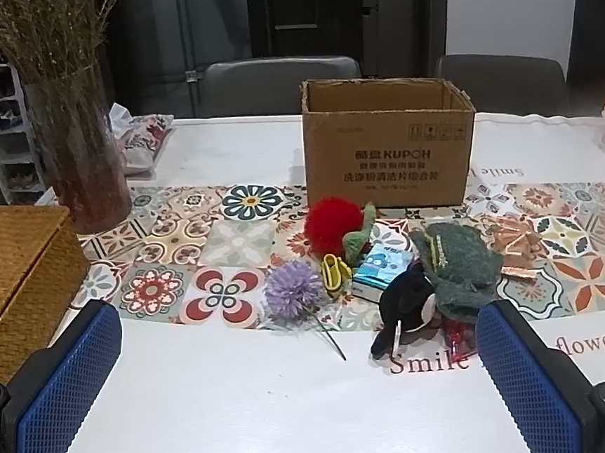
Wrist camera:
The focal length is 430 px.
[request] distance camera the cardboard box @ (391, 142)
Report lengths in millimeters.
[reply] approx. 554 mm
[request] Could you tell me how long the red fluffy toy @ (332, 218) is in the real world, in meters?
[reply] approx. 0.075 m
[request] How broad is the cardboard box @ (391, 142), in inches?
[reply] approx. 8.9 in
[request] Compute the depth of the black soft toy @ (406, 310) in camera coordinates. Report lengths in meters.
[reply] approx. 0.382 m
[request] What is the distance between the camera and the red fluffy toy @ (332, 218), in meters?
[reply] approx. 0.501 m
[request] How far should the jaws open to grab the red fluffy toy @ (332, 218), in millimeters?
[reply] approx. 52 mm
